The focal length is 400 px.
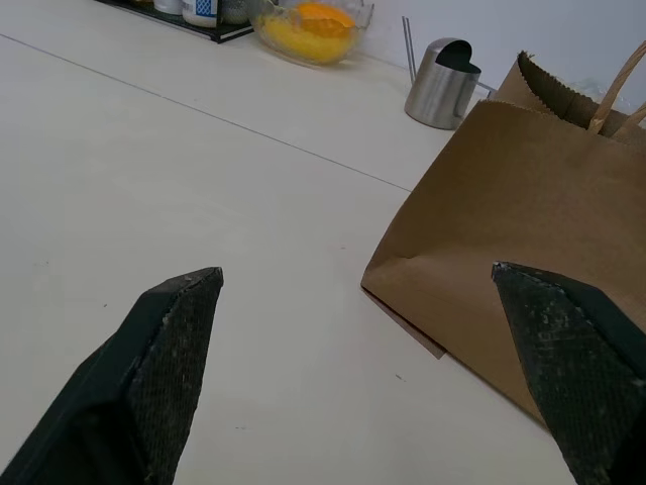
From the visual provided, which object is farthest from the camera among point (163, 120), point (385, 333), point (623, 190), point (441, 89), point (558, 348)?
point (441, 89)

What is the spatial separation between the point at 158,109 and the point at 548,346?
0.39 meters

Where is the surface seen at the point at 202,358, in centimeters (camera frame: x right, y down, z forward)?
(-2.6, 2.6, 8.9)

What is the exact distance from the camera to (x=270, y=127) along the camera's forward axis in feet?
1.33

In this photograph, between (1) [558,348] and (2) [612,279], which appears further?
(2) [612,279]

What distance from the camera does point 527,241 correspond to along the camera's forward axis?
0.20 metres

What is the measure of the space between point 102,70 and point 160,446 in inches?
17.96

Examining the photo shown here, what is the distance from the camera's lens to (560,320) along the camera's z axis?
0.08 meters

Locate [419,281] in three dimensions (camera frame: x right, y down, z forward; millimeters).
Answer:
(60, 23, 238)

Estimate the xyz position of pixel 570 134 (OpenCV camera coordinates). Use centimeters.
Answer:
(11.4, -4.9, 17.8)

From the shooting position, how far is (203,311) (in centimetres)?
9.1

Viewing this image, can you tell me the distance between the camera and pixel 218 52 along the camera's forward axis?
1.812 feet

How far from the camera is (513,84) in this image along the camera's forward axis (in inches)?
7.70

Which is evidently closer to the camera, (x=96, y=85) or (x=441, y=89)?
(x=96, y=85)

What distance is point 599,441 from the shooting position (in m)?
0.07

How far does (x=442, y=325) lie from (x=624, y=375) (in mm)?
175

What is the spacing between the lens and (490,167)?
196mm

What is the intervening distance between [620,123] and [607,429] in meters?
0.17

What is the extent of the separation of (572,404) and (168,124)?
0.37m

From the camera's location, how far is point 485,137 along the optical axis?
19.2 cm

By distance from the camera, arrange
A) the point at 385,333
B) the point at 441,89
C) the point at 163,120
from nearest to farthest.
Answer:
1. the point at 385,333
2. the point at 163,120
3. the point at 441,89

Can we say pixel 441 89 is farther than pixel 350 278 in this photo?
Yes
